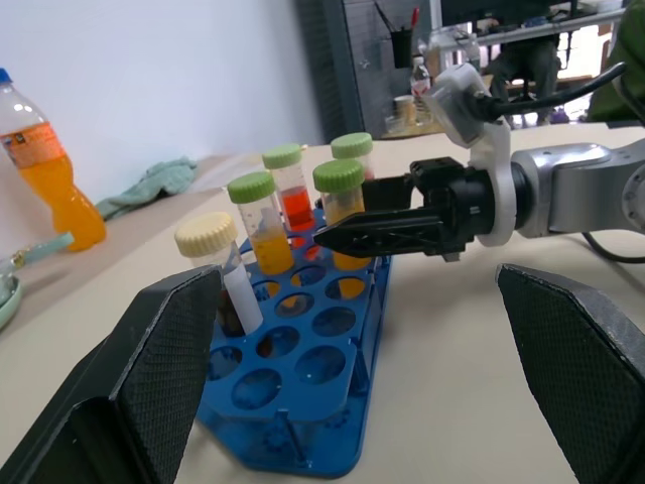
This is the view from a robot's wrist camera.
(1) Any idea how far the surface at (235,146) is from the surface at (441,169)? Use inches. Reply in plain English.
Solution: Measured point to point, the surface at (235,146) and the surface at (441,169) are 31.4 in apart.
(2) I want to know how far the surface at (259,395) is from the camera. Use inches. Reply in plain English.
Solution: Relative to the camera, the surface at (259,395) sits at a depth of 8.5 in.
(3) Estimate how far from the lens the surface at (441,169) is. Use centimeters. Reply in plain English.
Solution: The distance from the camera to the surface at (441,169) is 26.5 cm.
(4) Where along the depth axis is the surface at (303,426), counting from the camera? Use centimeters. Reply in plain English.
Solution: Measured from the camera, the surface at (303,426) is 22.8 cm away.
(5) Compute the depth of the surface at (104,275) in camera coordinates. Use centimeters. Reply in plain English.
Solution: From where the picture was taken, the surface at (104,275) is about 48.3 cm away.
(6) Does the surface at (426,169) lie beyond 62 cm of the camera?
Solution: No.
